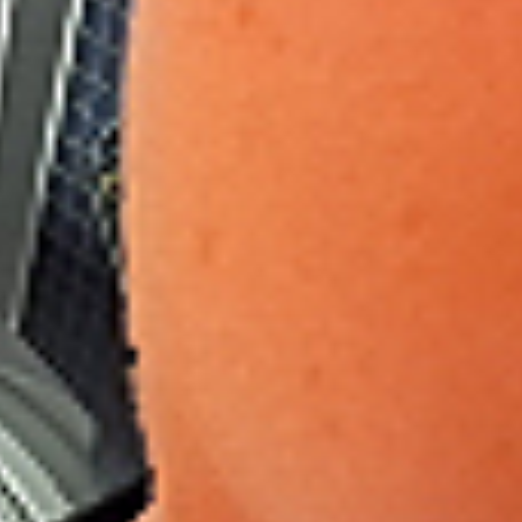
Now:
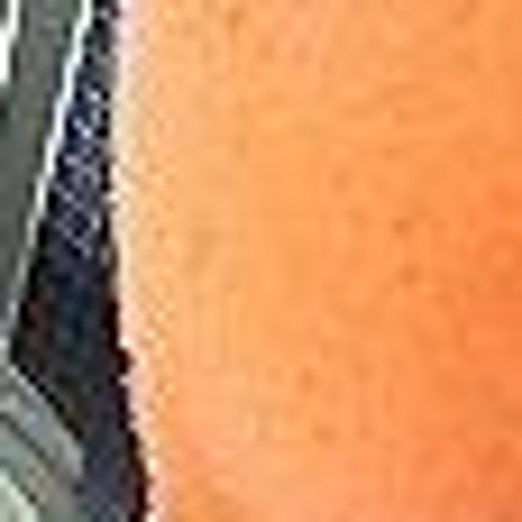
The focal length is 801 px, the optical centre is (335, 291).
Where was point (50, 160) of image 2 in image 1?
[50, 142]
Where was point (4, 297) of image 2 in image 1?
[12, 277]
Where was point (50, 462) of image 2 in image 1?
[63, 433]
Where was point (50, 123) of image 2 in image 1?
[50, 105]
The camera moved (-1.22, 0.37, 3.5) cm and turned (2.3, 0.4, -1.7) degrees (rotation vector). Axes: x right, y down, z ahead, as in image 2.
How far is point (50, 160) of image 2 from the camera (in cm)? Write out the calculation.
Match in image 1: (50, 142)
Lens distortion: small
With the camera's turn undone = (50, 142) rotated by (-2.3, -0.4, 1.7) degrees = (50, 166)
Parallax in y = 166 - 160 = 6 px, too small to triangulate
Depth ≈ 123.4 cm
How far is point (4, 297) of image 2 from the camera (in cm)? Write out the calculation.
Match in image 1: (12, 277)
Lens distortion: small
With the camera's turn undone = (12, 277) rotated by (-2.3, -0.4, 1.7) degrees = (6, 299)
Parallax in x = 6 - 4 = 2 px, too small to triangulate
Depth ≈ 132.2 cm
